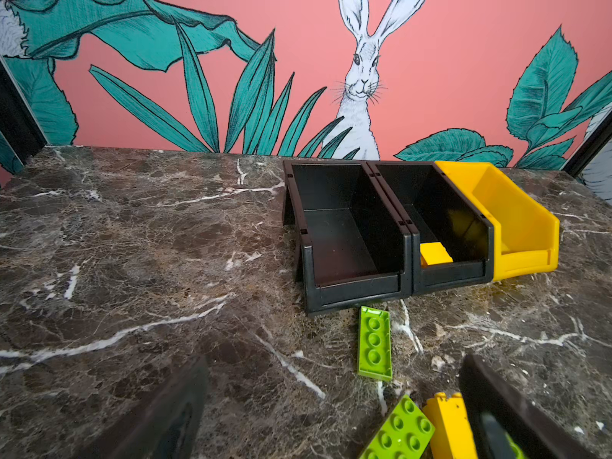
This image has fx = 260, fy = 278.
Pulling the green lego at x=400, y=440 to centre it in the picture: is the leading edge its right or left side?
left
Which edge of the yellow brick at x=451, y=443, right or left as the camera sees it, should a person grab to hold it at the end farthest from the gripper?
right
